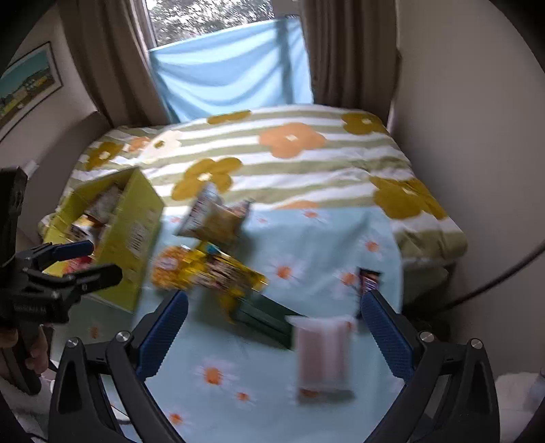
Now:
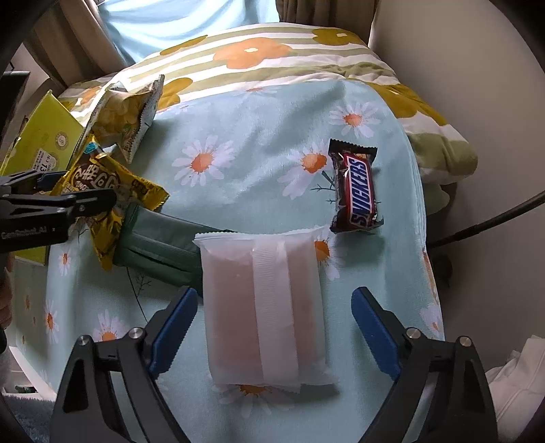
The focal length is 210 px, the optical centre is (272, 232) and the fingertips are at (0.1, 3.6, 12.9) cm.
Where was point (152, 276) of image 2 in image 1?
[259, 331]
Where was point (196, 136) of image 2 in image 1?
[277, 251]
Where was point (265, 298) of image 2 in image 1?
[327, 349]
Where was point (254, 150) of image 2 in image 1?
[315, 269]
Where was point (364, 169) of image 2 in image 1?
[373, 285]
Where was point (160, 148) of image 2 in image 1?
[251, 253]
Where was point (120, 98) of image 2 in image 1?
[223, 216]
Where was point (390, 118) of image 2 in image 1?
[393, 249]
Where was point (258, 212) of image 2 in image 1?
[318, 305]
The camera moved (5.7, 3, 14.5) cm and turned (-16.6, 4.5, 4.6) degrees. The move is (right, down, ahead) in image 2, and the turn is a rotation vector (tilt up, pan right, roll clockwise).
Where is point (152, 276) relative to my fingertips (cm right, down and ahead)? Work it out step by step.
In image 1: (259, 331)
Lens distortion: too large to triangulate
Depth by eye ≈ 13.6 cm
Right of the camera ≈ -9.0 cm
Down from the camera ≈ 3.3 cm
From the fingertips = (right, down, depth) - fingertips = (-9.0, 3.3, 13.6) - (0.1, 3.6, 12.9) = (-9.1, -0.3, 0.7) cm
Is that point where the fingertips would close? no
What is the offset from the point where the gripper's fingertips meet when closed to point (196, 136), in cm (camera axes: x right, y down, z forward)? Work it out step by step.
In image 1: (277, 251)
Lens distortion: too large to triangulate
Depth by eye ≈ 18.5 cm
Right of the camera ≈ -7.6 cm
Down from the camera ≈ -9.6 cm
From the fingertips = (right, down, depth) - fingertips = (-7.6, -9.6, 18.5) - (0.1, 3.6, 12.9) = (-7.7, -13.2, 5.6) cm
Is that point where the fingertips would close? no
